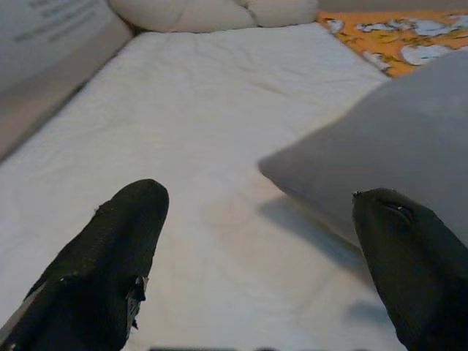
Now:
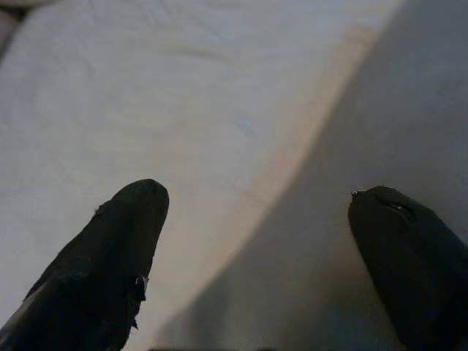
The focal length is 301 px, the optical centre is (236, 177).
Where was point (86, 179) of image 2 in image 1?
[175, 126]
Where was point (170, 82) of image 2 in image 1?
[241, 95]
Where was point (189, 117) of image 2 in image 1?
[251, 114]
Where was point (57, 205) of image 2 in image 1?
[152, 133]
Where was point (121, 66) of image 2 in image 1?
[206, 78]
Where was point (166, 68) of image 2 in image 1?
[239, 88]
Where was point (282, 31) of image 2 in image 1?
[320, 92]
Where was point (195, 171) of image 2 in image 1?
[252, 138]
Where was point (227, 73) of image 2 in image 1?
[280, 101]
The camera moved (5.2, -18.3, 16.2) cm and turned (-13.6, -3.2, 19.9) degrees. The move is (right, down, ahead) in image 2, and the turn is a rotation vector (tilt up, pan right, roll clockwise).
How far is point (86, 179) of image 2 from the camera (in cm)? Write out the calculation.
In image 1: (175, 126)
Lens distortion: small
Corrected for the turn = (175, 126) rotated by (13.6, 3.2, -19.9) degrees = (162, 73)
Shift in y = 73 - 179 = -106 px
Pixels from centre = 73 - 177 = -104 px
Depth = (focal length × move down - pixels from centre × move ahead) / shift = (301 × (-18.3) - (-104) × 16.2) / (-106) = (-5508.3 - (-1684.8)) / (-106) = -3823.5 / (-106) = 36.1 cm
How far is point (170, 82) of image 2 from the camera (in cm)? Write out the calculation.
In image 1: (241, 95)
Lens distortion: small
Corrected for the turn = (241, 95) rotated by (13.6, 3.2, -19.9) degrees = (215, 13)
Shift in y = 13 - 82 = -69 px
Pixels from centre = 13 - 177 = -164 px
Depth = (focal length × move down - pixels from centre × move ahead) / shift = (301 × (-18.3) - (-164) × 16.2) / (-69) = (-5508.3 - (-2656.8)) / (-69) = -2851.5 / (-69) = 41.3 cm
